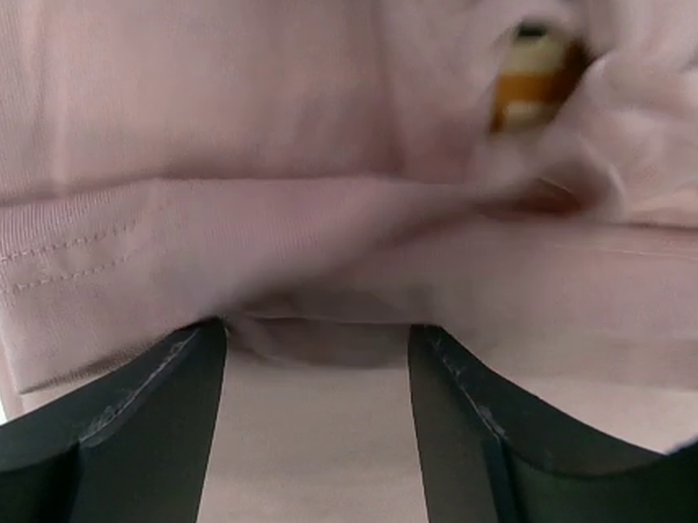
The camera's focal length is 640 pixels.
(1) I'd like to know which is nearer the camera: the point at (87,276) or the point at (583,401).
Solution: the point at (87,276)
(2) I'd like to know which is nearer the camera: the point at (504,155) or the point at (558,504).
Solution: the point at (558,504)
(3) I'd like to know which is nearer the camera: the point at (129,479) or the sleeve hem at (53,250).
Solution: the point at (129,479)
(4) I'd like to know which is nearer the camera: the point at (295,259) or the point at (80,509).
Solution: the point at (80,509)
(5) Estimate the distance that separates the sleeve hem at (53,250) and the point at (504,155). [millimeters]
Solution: 97 millimetres
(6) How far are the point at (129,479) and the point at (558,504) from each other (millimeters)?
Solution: 60 millimetres
